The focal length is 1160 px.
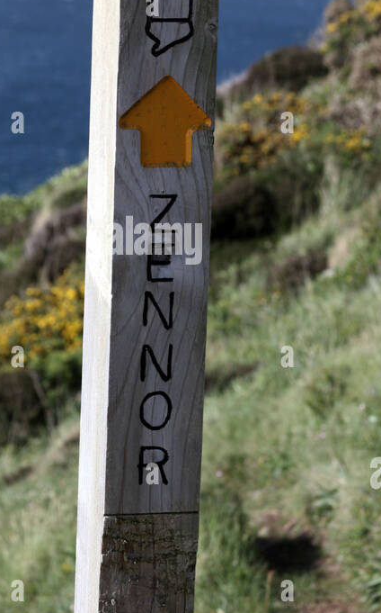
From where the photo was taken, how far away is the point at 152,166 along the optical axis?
2.33m

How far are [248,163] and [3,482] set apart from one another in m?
5.54

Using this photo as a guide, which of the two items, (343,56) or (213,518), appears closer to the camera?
(213,518)

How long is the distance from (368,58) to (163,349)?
11417 millimetres

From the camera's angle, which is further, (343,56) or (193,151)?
(343,56)

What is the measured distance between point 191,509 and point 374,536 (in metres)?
2.95

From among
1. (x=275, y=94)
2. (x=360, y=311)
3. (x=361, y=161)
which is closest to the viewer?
(x=360, y=311)

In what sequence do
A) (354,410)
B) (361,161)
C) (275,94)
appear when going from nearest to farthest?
1. (354,410)
2. (361,161)
3. (275,94)

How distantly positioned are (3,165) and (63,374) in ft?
160

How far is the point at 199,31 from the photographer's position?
231cm

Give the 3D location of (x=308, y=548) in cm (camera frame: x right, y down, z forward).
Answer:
(57, 117, 566)

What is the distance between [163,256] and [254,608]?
3017 mm

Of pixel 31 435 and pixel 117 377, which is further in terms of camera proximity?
pixel 31 435

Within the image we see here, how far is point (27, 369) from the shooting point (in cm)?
979

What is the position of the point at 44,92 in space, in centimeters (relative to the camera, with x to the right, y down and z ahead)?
(-953, -1396, 7528)

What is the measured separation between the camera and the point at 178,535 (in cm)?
247

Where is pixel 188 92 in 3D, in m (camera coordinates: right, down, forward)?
(0.00, -0.43, 2.33)

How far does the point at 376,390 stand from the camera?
6.24 meters

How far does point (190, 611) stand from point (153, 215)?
2.78 feet

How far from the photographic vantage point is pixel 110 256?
7.67ft

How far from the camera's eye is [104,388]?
2402 millimetres

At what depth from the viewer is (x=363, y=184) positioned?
1087 centimetres

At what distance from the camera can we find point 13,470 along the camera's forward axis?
27.0 feet
